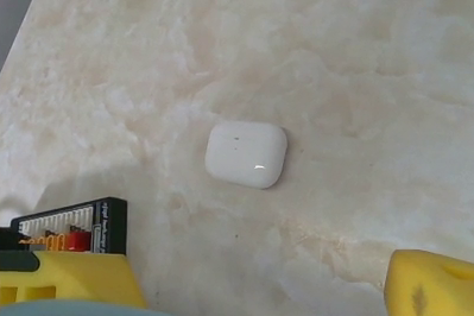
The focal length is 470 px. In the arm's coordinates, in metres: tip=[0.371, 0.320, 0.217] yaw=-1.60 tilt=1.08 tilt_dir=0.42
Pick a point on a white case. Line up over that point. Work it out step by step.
White case: pixel (245, 153)
Going straight down, the gripper lands at: (438, 307)
Gap right in the picture ≈ -0.095 m
Gap up in the picture ≈ 0.098 m
Picture right, in the arm's axes = (cos(yaw), sin(yaw)) = (cos(-1.60), sin(-1.60)) = (-0.029, -1.000)
Picture up, in the arm's axes = (-sin(yaw), cos(yaw)) = (1.000, -0.029)
Move = gap right * picture right + gap up * picture up = -0.095 * (-0.029, -1.000) + 0.098 * (1.000, -0.029) = (0.101, 0.092) m
New position = tip + move = (0.371, 0.320) + (0.101, 0.092) = (0.472, 0.412) m
Length of the move = sqrt(0.101^2 + 0.092^2) = 0.137 m
Lined up before the move (within 0.02 m)? 0.137 >= 0.02, so no
